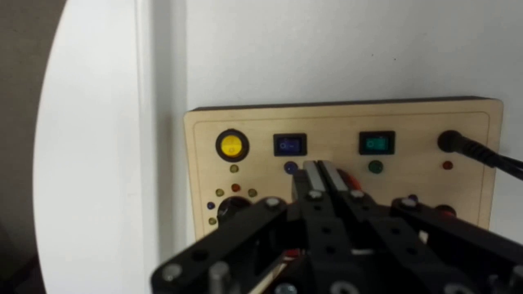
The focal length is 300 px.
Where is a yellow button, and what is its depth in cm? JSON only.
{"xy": [232, 146], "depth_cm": 19.5}
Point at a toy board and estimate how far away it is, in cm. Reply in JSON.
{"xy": [333, 142], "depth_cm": 18.7}
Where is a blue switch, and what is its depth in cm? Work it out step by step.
Location: (289, 145)
Endpoints: (273, 144), (306, 144)
Apparent size = 306 - 273 = 33 px
Actual size ≈ 2.1 cm
Distance = focal length * actual size / apparent size = 300 * 2.1 / 33 = 19.1 cm
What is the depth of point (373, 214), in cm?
11.6
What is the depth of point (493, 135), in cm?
17.4
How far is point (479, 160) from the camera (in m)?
0.156
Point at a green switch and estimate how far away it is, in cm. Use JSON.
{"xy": [376, 142], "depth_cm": 18.3}
